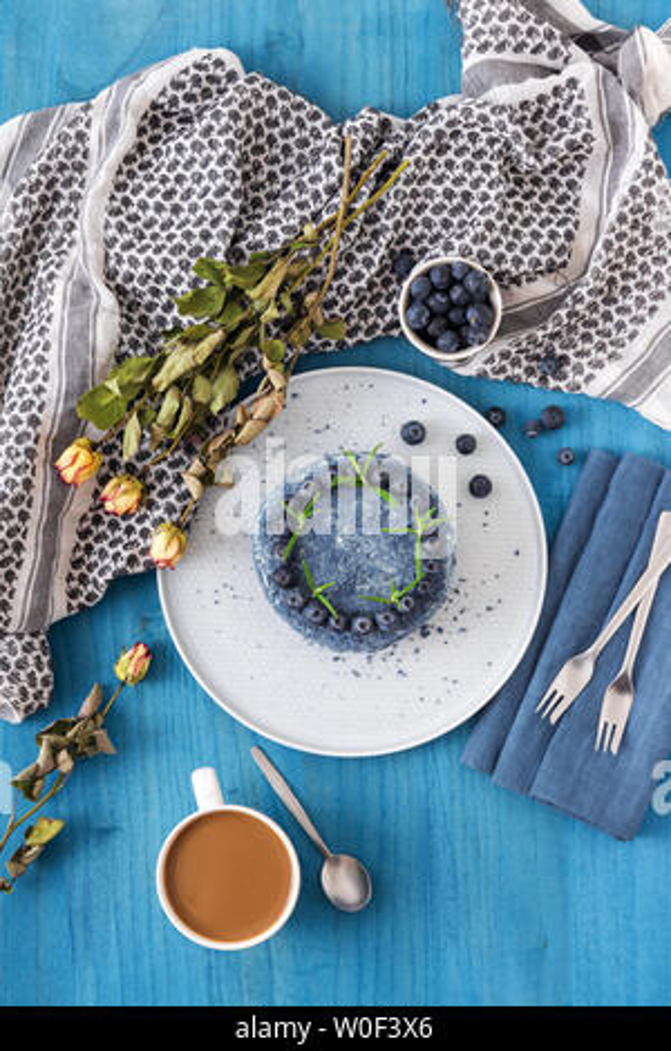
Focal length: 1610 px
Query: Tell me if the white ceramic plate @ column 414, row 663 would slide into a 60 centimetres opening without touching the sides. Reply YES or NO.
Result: YES.
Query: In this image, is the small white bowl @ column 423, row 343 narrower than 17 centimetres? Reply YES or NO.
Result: YES.
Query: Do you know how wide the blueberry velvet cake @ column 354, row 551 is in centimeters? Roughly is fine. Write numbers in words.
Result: Thirteen centimetres.
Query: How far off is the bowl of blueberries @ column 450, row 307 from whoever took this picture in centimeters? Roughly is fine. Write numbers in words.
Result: One hundred two centimetres.
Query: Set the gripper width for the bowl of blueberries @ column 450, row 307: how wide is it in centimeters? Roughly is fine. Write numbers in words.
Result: Six centimetres.
